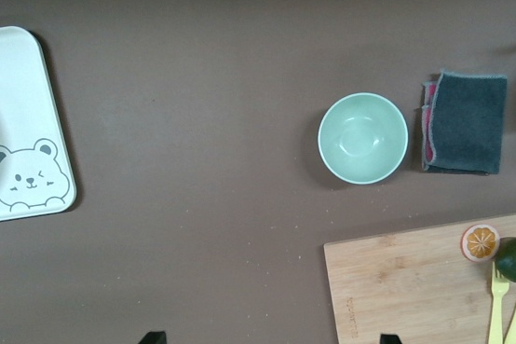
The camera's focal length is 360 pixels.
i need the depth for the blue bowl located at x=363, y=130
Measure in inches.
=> ~20.3 in.
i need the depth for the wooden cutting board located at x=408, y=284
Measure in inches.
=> ~21.6 in.
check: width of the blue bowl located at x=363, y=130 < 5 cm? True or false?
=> False.
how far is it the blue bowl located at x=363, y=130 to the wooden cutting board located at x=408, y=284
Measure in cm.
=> ~24.2 cm.
